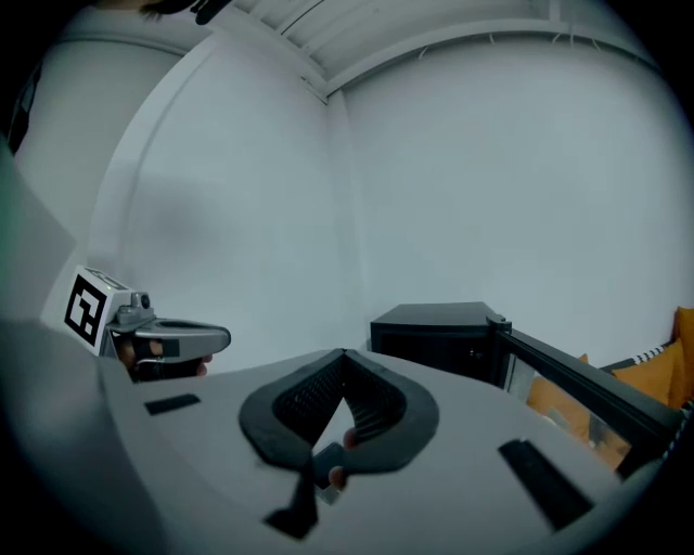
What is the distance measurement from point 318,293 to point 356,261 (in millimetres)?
257

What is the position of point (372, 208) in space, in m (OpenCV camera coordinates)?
(0.142, -0.344, 0.853)

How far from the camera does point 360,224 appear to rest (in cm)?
87.9

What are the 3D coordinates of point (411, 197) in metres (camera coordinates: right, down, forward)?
(0.321, -0.366, 0.737)

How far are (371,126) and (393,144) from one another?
251 millimetres

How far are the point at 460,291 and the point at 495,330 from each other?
0.371 m

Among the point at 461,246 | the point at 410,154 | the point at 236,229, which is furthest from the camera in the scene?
the point at 410,154

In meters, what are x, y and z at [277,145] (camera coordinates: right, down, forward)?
(-0.331, -0.601, 0.632)

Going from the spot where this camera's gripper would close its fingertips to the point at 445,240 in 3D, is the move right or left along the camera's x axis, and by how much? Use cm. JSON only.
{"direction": "right", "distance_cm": 44.8}

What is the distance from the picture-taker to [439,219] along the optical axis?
0.669 m

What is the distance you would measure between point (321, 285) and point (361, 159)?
31.20 inches

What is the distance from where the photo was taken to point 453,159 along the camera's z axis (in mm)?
607

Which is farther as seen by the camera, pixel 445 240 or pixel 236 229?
pixel 445 240

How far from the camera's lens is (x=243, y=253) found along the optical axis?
50.7 centimetres

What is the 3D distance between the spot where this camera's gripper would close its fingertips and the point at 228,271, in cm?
51.6

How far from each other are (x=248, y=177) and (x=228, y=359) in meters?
0.654

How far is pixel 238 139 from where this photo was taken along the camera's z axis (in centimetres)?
47.2

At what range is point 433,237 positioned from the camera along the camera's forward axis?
689 mm

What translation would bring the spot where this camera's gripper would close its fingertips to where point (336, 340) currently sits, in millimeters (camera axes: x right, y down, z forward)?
(-48, 333, 760)

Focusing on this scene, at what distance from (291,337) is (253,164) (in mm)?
731

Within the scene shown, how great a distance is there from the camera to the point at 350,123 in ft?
3.051

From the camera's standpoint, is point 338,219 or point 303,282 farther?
point 338,219

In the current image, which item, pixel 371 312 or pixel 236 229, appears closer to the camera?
pixel 236 229

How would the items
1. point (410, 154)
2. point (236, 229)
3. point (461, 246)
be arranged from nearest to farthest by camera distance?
point (236, 229) < point (461, 246) < point (410, 154)

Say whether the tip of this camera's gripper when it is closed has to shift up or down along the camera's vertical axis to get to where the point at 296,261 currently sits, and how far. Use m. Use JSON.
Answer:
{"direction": "up", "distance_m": 0.097}

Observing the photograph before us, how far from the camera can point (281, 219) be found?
0.651 meters

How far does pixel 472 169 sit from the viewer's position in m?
0.565
